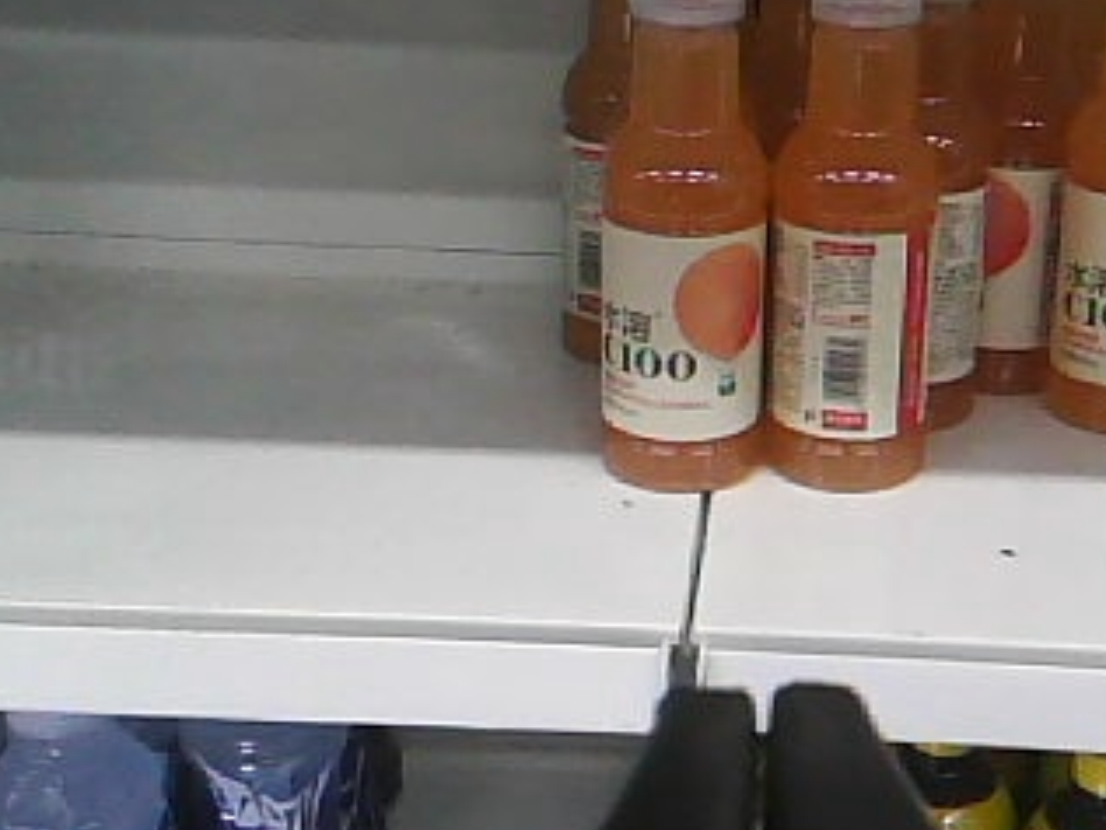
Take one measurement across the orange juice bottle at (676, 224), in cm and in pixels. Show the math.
Physical span: about 5.9 cm
Edge pixels: (603, 224), (764, 224)
Apparent span = 764 - 603 = 161 px
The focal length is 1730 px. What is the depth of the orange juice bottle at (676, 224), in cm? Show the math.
Depth = focal length * physical span / apparent span = 1730 * 5.9 / 161 = 63.4 cm
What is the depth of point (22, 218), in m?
0.874
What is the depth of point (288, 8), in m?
0.837
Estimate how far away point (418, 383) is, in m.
0.757
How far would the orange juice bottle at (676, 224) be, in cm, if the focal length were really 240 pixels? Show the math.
Depth = focal length * physical span / apparent span = 240 * 5.9 / 161 = 8.8 cm
